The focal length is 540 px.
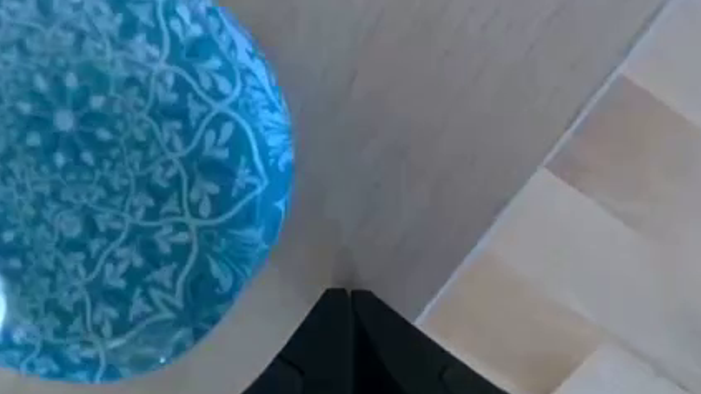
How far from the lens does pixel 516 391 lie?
26.7cm

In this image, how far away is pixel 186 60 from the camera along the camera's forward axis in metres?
0.071

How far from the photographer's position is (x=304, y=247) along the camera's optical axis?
0.102 metres

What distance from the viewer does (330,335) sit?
0.267 ft

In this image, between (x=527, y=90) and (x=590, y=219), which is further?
(x=590, y=219)

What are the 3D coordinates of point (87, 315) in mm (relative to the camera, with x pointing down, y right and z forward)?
(17, -39, 75)

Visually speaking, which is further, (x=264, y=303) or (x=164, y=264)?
(x=264, y=303)

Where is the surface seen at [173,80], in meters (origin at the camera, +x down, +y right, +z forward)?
(-0.016, -0.024, 0.071)

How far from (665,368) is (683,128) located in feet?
0.364

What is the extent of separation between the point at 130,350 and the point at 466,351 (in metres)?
0.215

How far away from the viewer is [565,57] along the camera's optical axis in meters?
0.090

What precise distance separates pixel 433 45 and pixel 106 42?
0.166 ft

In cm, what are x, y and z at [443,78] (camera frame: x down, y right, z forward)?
(-2.0, 1.5, 9.2)

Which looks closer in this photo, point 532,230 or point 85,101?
point 85,101

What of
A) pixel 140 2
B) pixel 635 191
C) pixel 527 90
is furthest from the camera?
pixel 635 191

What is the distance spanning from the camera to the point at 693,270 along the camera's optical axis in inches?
9.69

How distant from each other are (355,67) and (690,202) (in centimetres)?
20.5

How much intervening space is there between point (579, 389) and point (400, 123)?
22.4 cm

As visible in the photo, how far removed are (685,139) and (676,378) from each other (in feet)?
0.366

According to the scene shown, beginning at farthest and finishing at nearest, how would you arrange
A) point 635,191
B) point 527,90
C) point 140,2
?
point 635,191, point 527,90, point 140,2

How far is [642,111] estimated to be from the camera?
23.2 centimetres

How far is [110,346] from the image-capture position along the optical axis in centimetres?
7.5

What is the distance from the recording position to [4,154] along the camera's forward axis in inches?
2.83
